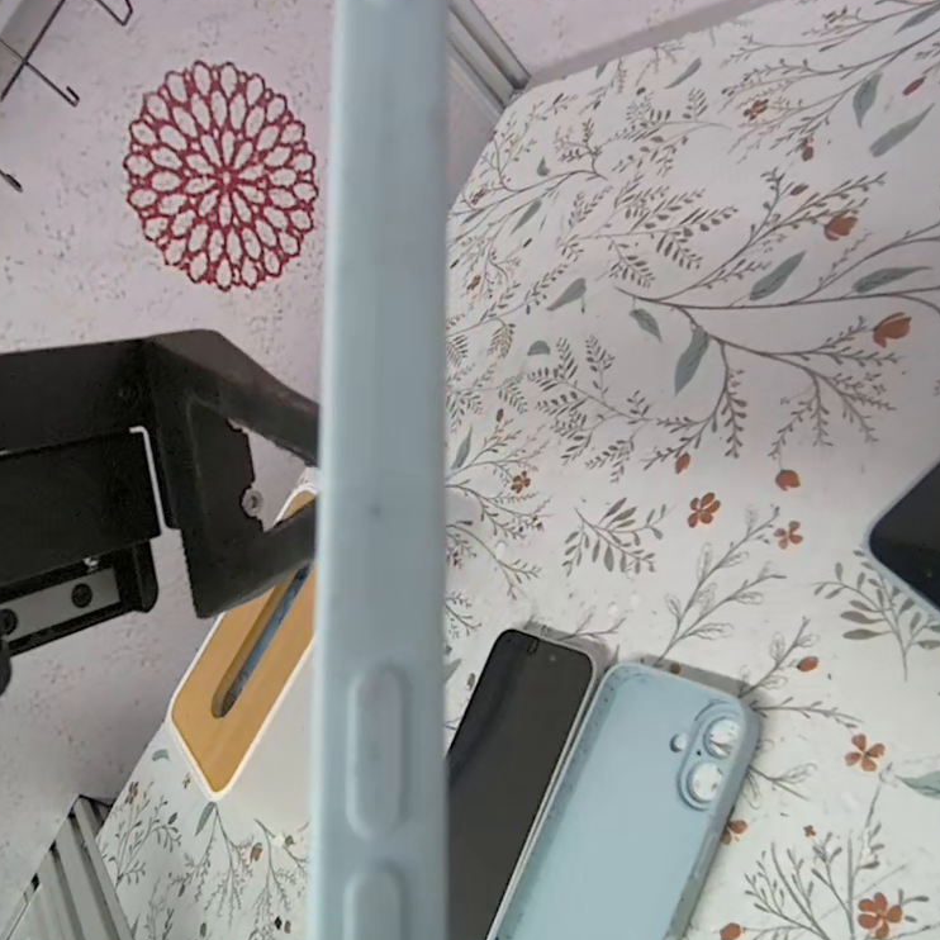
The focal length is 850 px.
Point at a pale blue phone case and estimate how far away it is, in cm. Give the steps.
Pixel: (381, 440)
Edges: (317, 563), (445, 565)
Size in the image = sqrt((445 - 317)^2 + (565 - 563)^2) = 128 px
Real size: about 1.1 cm
Depth = focal length * real size / size in the image = 850 * 1.1 / 128 = 7.3 cm
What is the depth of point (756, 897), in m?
0.305
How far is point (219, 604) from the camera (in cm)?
21.4
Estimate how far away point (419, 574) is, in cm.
7.2
